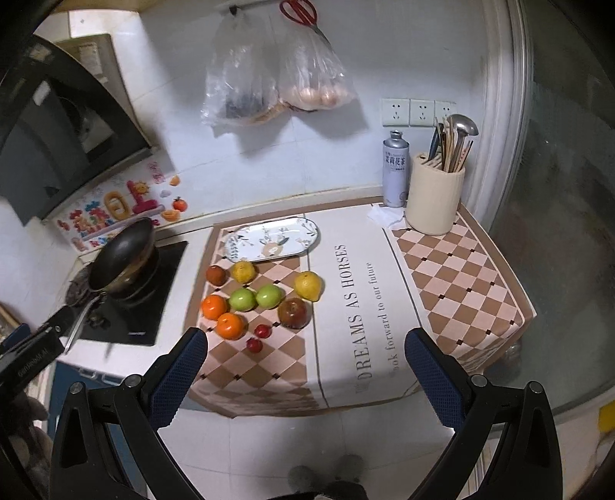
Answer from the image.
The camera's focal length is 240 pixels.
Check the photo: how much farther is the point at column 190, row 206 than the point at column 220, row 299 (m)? 0.225 m
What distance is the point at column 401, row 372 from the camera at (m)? 0.423 m
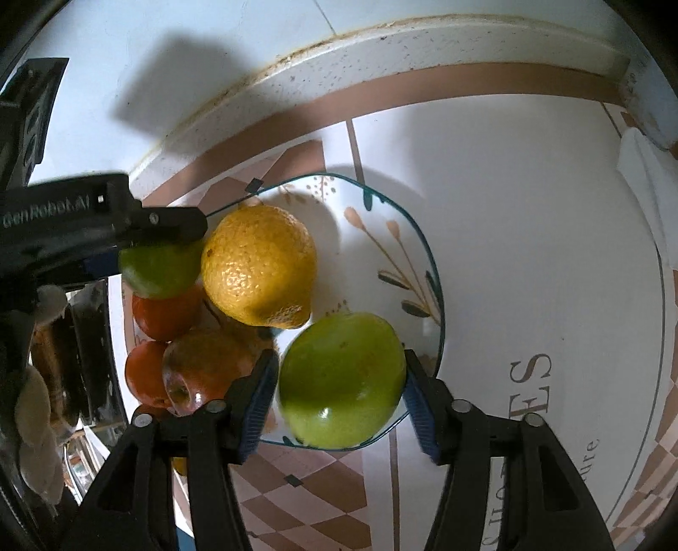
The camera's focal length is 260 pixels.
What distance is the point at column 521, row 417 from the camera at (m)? 0.117 m
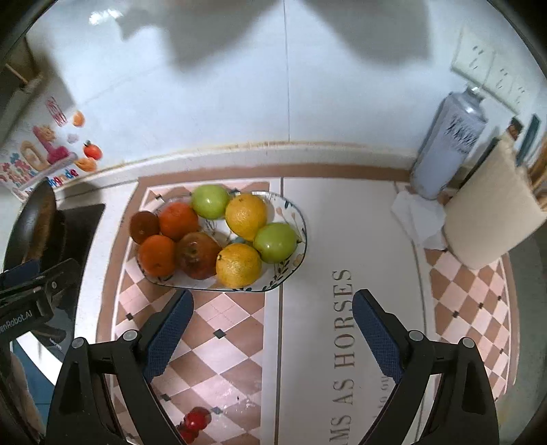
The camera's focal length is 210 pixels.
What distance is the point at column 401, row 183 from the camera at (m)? 0.367 m
